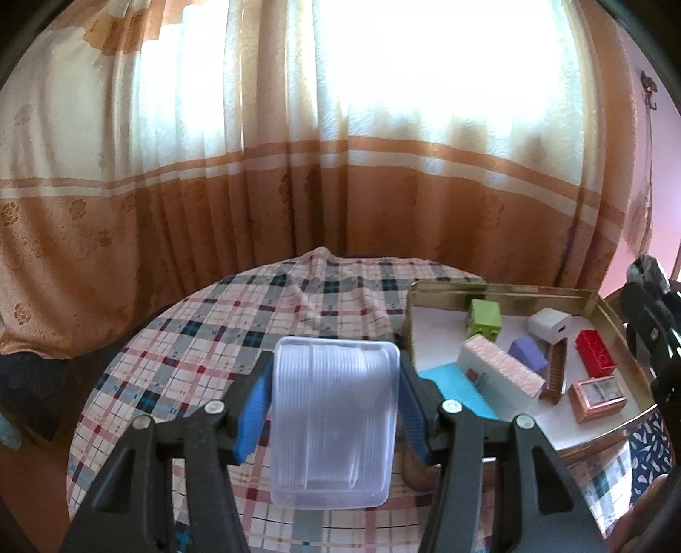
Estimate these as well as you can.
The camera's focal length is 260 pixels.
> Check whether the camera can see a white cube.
yes
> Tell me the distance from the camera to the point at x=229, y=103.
about 52.2 centimeters
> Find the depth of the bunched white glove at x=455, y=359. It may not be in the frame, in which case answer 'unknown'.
unknown
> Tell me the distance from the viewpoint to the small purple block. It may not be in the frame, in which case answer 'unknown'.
about 16.9 centimeters
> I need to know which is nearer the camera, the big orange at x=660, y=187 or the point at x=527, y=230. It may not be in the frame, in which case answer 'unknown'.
unknown
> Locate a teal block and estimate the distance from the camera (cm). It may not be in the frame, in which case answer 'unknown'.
x=460, y=391, 16.1 centimeters
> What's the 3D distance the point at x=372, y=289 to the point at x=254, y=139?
about 50.3 centimeters
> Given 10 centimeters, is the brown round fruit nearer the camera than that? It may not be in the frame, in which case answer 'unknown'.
unknown
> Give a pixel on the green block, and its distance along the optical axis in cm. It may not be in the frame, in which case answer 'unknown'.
x=485, y=319, 22.7 centimeters
